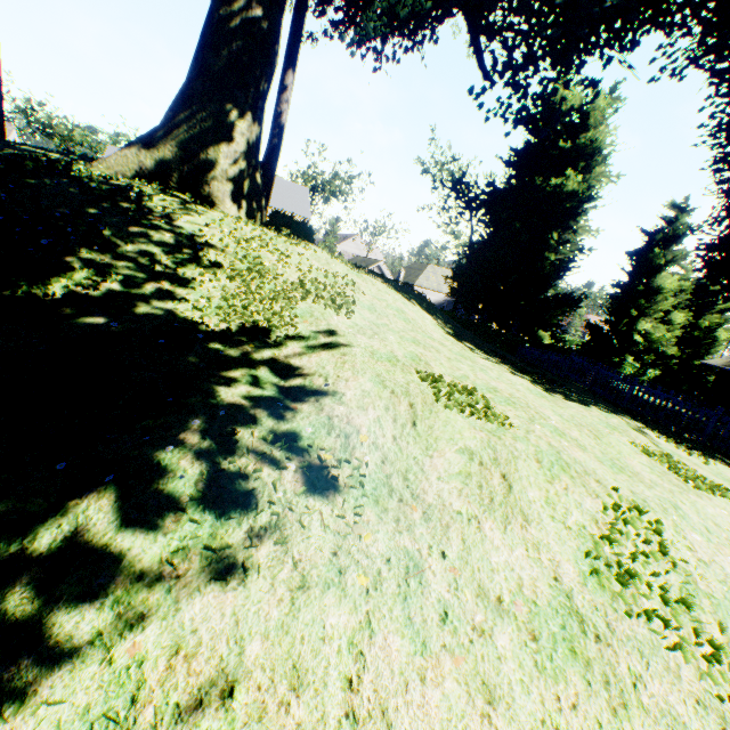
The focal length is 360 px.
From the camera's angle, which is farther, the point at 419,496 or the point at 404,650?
the point at 419,496

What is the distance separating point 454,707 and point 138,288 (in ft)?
21.7

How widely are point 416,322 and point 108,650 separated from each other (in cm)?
905

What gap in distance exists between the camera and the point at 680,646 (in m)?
3.12

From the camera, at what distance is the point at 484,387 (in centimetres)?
682

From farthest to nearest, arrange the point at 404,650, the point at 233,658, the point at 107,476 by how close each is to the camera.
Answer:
the point at 107,476 > the point at 404,650 > the point at 233,658

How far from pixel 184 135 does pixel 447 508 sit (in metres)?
11.2

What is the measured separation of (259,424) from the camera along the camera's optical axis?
4.04 m

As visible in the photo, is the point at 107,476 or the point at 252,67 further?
the point at 252,67

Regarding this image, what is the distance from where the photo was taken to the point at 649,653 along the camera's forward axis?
308 cm

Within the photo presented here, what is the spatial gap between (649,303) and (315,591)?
39415 millimetres

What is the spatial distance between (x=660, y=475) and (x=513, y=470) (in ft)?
11.3

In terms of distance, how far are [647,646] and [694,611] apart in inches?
31.2

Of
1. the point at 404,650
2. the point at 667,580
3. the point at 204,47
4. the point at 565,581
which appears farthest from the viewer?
the point at 204,47

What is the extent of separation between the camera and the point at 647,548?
3.92 m

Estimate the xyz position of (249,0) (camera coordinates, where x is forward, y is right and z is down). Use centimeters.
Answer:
(907, -288, -906)

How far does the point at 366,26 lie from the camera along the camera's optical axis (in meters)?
13.9

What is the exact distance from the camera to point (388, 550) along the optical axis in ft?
10.4

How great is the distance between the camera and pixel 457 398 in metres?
5.45

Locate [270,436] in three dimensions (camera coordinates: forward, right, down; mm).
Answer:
(3771, -972, 737)

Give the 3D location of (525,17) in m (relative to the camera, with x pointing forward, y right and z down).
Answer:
(10.73, 4.71, -10.21)

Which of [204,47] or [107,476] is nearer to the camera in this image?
[107,476]

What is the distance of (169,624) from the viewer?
243 centimetres
